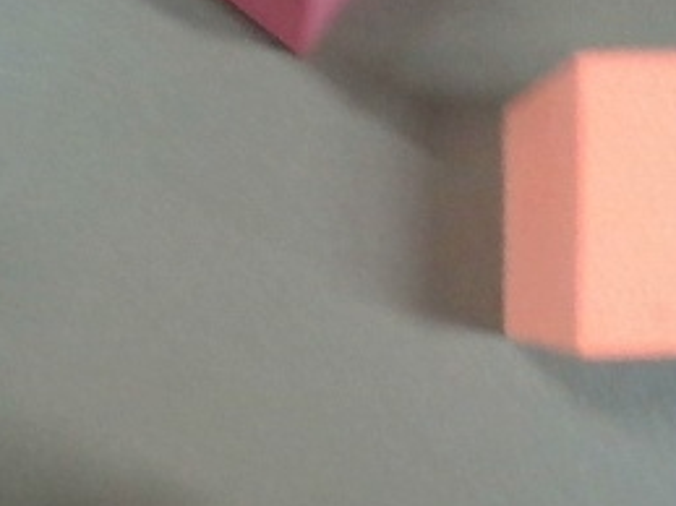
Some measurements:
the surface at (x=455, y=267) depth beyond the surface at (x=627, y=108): 56 millimetres
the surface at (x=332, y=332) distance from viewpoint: 264 millimetres
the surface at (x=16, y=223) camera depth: 257 millimetres
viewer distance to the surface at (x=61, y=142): 259 millimetres
